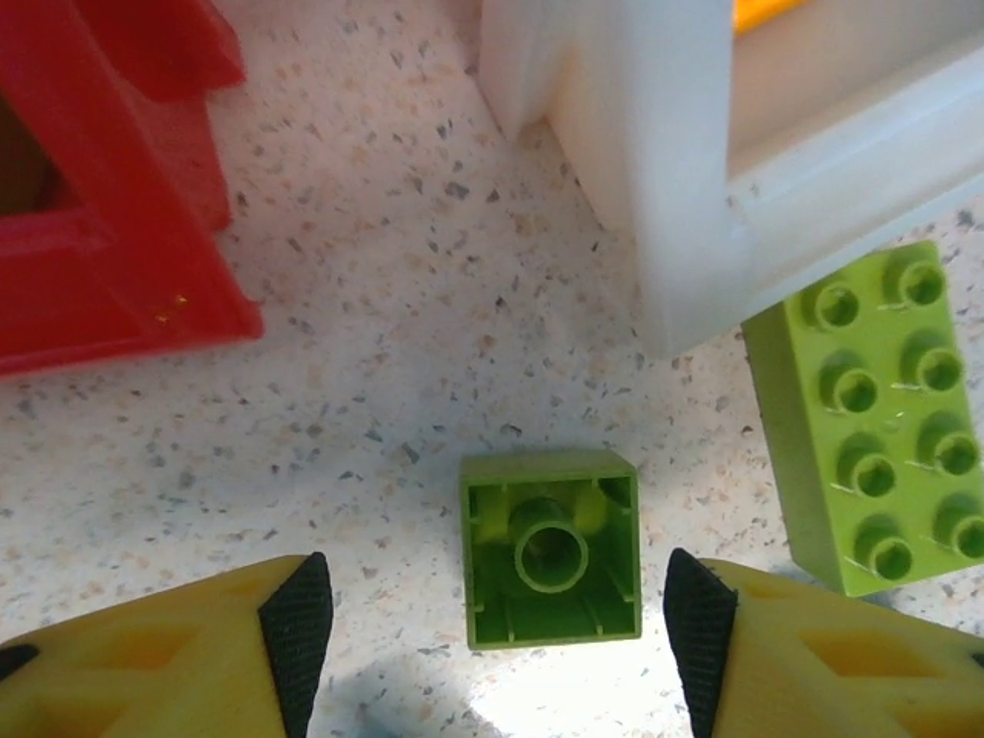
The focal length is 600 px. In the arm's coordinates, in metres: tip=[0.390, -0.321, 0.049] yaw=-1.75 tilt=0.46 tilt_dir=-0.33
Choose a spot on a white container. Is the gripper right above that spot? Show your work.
White container: at (692, 139)
Spot straight below the gripper: (492, 546)
Gap right in the picture: about 0.020 m
Gap up in the picture: about 0.060 m
Picture right, in the arm's axes = (cos(yaw), sin(yaw)) = (cos(-1.75), sin(-1.75)) = (-0.178, -0.984)
Picture up, in the arm's axes = (-sin(yaw), cos(yaw)) = (0.984, -0.178)
Move = gap right * picture right + gap up * picture up = 0.020 * (-0.178, -0.984) + 0.060 * (0.984, -0.178) = (0.055, -0.030) m
Target = tip + move = (0.390, -0.321) + (0.055, -0.030) = (0.445, -0.351) m
Distance to move = sqrt(0.055^2 + (-0.030)^2) = 0.063 m
Lined up (within 0.02 m)? 0.063 >= 0.02, so no
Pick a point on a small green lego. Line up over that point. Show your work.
Small green lego: at (549, 549)
Spot straight below the gripper: (492, 546)
Gap right in the picture: about 0.011 m
Gap up in the picture: about -0.001 m
Picture right, in the arm's axes = (cos(yaw), sin(yaw)) = (cos(-1.75), sin(-1.75)) = (-0.178, -0.984)
Picture up, in the arm's axes = (-sin(yaw), cos(yaw)) = (0.984, -0.178)
Move = gap right * picture right + gap up * picture up = 0.011 * (-0.178, -0.984) + (-0.001) * (0.984, -0.178) = (-0.003, -0.011) m
Target = tip + move = (0.390, -0.321) + (-0.003, -0.011) = (0.387, -0.332) m
Distance to move = sqrt((-0.003)^2 + (-0.011)^2) = 0.011 m
Lined up to begin with (within 0.02 m)? 0.011 < 0.02, so yes
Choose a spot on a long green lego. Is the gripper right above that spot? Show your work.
Long green lego: at (874, 412)
Spot straight below the gripper: (492, 546)
Gap right in the picture: about 0.073 m
Gap up in the picture: about 0.025 m
Picture right, in the arm's axes = (cos(yaw), sin(yaw)) = (cos(-1.75), sin(-1.75)) = (-0.178, -0.984)
Picture up, in the arm's axes = (-sin(yaw), cos(yaw)) = (0.984, -0.178)
Move = gap right * picture right + gap up * picture up = 0.073 * (-0.178, -0.984) + 0.025 * (0.984, -0.178) = (0.012, -0.076) m
Target = tip + move = (0.390, -0.321) + (0.012, -0.076) = (0.402, -0.397) m
Distance to move = sqrt(0.012^2 + (-0.076)^2) = 0.077 m
Lined up (within 0.02 m)? 0.077 >= 0.02, so no
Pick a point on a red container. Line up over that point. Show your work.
Red container: at (108, 231)
Spot straight below the gripper: (492, 546)
Gap right in the picture: about -0.051 m
Gap up in the picture: about 0.053 m
Picture right, in the arm's axes = (cos(yaw), sin(yaw)) = (cos(-1.75), sin(-1.75)) = (-0.178, -0.984)
Picture up, in the arm's axes = (-sin(yaw), cos(yaw)) = (0.984, -0.178)
Move = gap right * picture right + gap up * picture up = -0.051 * (-0.178, -0.984) + 0.053 * (0.984, -0.178) = (0.061, 0.041) m
Target = tip + move = (0.390, -0.321) + (0.061, 0.041) = (0.451, -0.280) m
Distance to move = sqrt(0.061^2 + 0.041^2) = 0.073 m
Lined up to begin with (within 0.02 m)? 0.073 >= 0.02, so no
